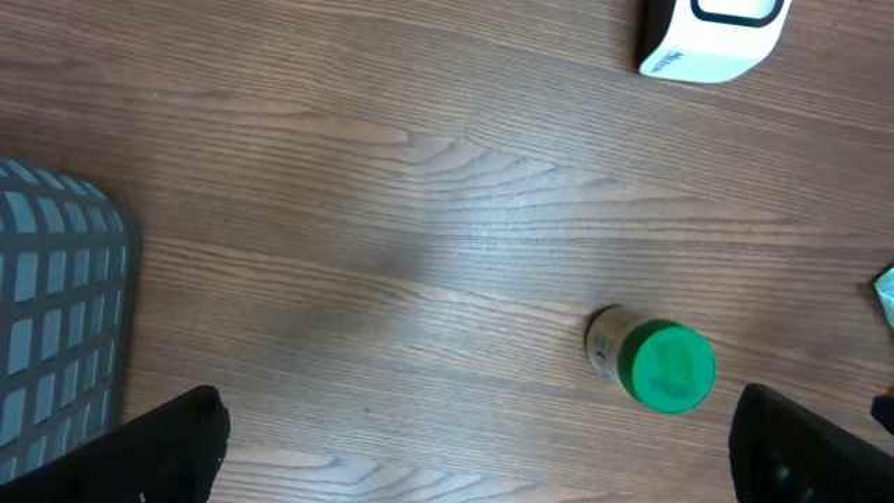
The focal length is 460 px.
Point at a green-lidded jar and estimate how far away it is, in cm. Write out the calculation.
Position in the image: (650, 354)
Edge pixels: (631, 395), (669, 320)
Apparent size = √((669 − 631)² + (395 − 320)²) = 84 px
Actual size ≈ 6.1 cm
Depth = focal length × actual size / apparent size = 460 × 6.1 / 84 = 33.4 cm
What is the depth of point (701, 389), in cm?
32.9
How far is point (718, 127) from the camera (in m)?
0.41
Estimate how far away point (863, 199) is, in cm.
42.7
